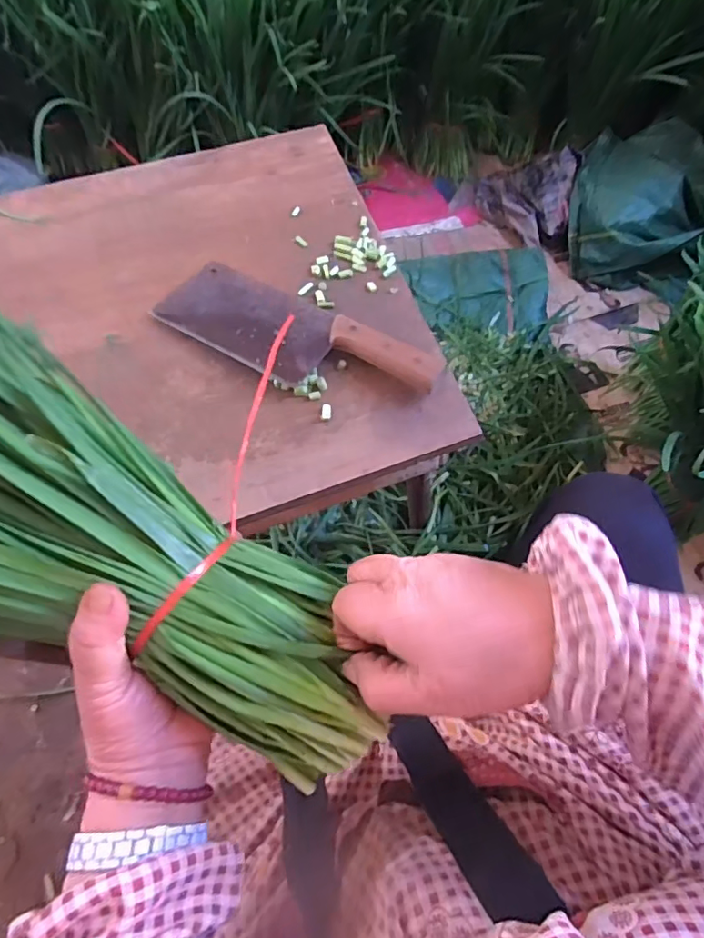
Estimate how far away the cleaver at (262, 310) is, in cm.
51.4
